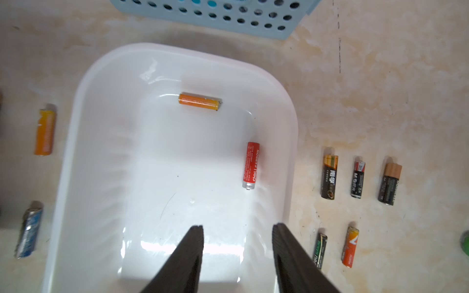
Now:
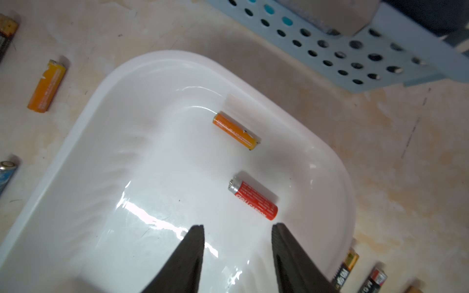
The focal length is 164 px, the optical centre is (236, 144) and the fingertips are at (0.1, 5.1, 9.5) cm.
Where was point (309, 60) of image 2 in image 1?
[242, 27]
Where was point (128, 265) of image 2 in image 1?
[158, 248]
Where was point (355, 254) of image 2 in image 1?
[334, 155]
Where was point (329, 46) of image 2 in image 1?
[248, 9]
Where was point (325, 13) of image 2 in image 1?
out of view
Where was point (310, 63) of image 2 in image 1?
[243, 30]
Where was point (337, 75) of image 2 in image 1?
[265, 29]
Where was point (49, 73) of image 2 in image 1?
[43, 119]
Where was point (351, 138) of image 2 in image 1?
[297, 73]
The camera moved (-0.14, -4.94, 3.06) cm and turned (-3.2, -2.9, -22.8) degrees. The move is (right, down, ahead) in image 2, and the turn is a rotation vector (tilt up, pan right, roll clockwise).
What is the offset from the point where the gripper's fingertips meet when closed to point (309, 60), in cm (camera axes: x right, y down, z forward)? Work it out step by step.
Match in image 1: (242, 27)
Lens distortion: small, but non-square pixels can throw off triangulation
Depth by eye ~ 14.9 cm
Right of the camera ~ 6.7 cm
Down from the camera ~ -7.1 cm
Offset = (right, down, depth) - fingertips = (6.7, -7.1, 14.9) - (0.1, 5.1, 9.5) = (6.6, -12.2, 5.4) cm
Would closing now pinch that exact spot? no
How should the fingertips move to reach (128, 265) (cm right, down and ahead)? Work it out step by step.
Match in image 1: (158, 248)
Lens distortion: small
Corrected for the turn = (158, 248) rotated by (3.2, 2.9, 22.8) degrees = (139, 199)
Parallax in y = 199 - 265 = -66 px
Pixels from centre = 199 - 144 = 55 px
Depth = (focal length * move down - pixels from centre * move ahead) / parallax = (164 * (-4.94) - 55 * 3.06) / (-66) = (-810.16 - 168.3) / (-66) = -978.46 / (-66) = 14.8 cm
Right of the camera ~ -9.7 cm
Down from the camera ~ 10.2 cm
Offset = (right, down, depth) - fingertips = (-9.7, 10.2, 14.8) - (0.1, 5.1, 9.5) = (-9.8, 5.1, 5.3) cm
Would closing now pinch that exact spot? no
